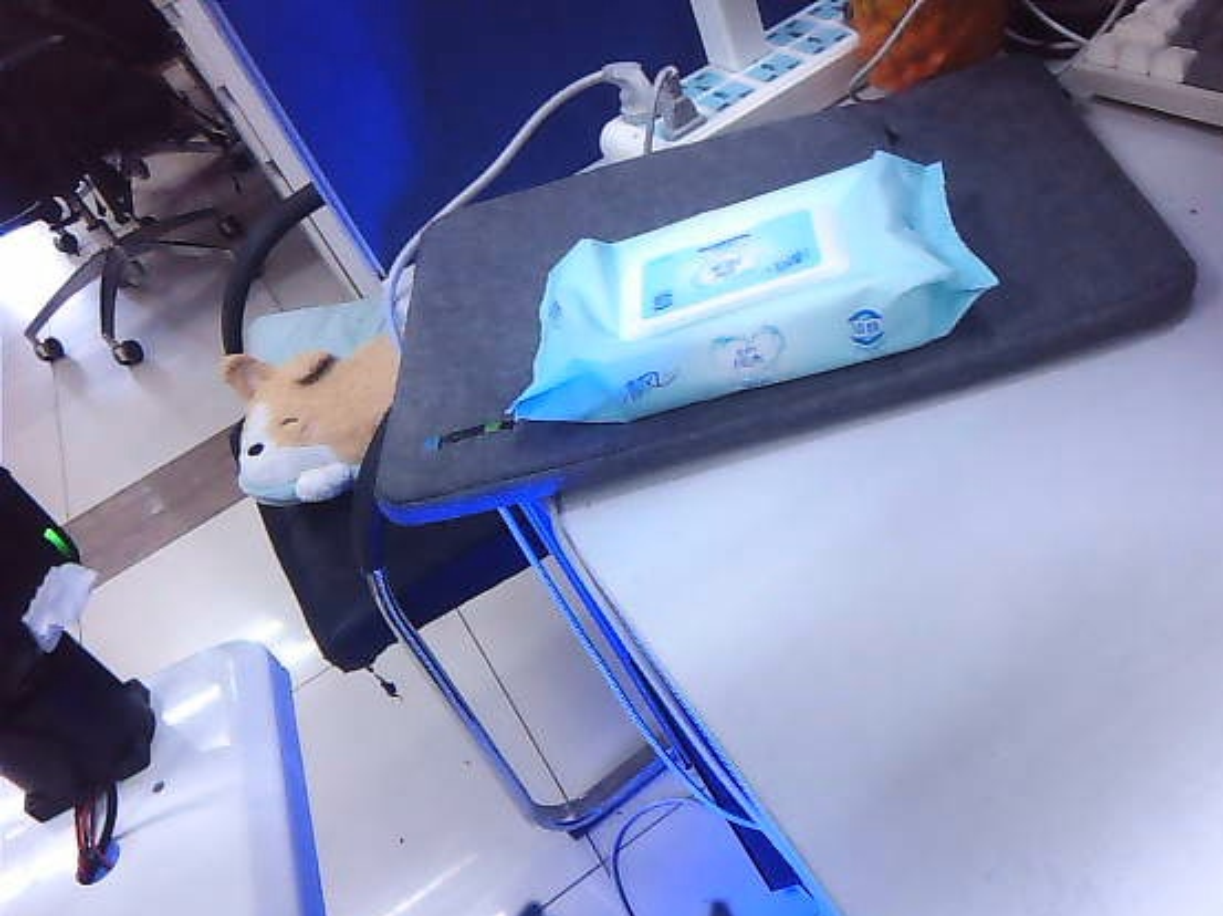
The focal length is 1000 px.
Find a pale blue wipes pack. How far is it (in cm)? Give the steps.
Pixel: (832, 271)
Edge pixels: (536, 355), (957, 232)
Span in the image = √((957 - 536)² + (355 - 232)²) = 439 px
Real span ≈ 21.4 cm
Distance from the camera = focal length · real span / span in the image = 1000 · 21.4 / 439 = 48.7 cm
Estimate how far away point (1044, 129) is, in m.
0.571
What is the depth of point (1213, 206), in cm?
52.1
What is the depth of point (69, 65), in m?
2.514
